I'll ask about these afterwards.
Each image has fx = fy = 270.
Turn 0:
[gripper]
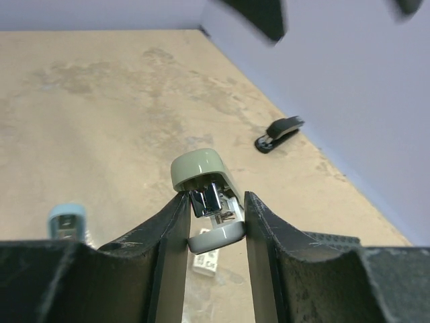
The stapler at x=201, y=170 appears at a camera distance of 13.2 centimetres.
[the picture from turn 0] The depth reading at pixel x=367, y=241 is 48.9 centimetres.
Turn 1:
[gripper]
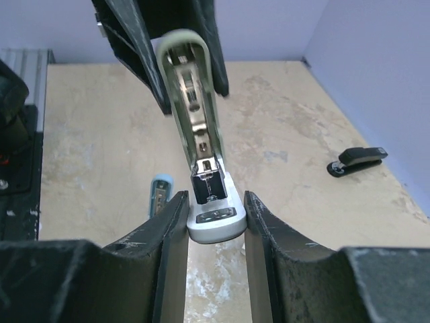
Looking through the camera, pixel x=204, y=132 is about 14.3 centimetres away.
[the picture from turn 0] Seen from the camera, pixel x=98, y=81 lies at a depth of 47.2 centimetres.
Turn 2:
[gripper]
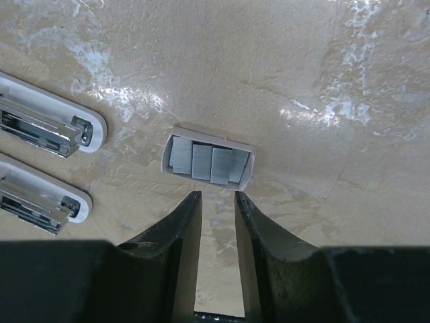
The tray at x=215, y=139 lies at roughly 17.3 centimetres from the camera.
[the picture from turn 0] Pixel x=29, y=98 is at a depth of 39.6 centimetres.
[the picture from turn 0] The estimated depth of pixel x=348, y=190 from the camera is 56.0 centimetres.
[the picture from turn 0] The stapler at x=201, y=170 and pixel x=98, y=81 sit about 42.8 centimetres from each other.
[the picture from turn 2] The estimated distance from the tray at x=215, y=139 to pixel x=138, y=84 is 5.9 centimetres.
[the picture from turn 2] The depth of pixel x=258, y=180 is 19.1 centimetres.
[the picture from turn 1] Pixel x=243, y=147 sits 56.1 centimetres from the camera.
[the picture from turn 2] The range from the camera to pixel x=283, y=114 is 16.6 centimetres.
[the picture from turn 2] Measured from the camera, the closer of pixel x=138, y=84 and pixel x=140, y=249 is pixel x=140, y=249.
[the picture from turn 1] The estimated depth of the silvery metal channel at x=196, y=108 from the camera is 14.2 centimetres.
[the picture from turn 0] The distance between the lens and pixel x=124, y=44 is 57.1 centimetres.
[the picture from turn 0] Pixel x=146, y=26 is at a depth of 67.4 centimetres.
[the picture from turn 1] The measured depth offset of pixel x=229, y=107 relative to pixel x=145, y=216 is 20.2 centimetres.
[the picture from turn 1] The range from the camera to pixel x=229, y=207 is 11.8 centimetres.
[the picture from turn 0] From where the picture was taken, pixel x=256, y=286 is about 10.1 centimetres away.
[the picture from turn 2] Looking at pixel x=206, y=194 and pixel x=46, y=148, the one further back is pixel x=206, y=194.
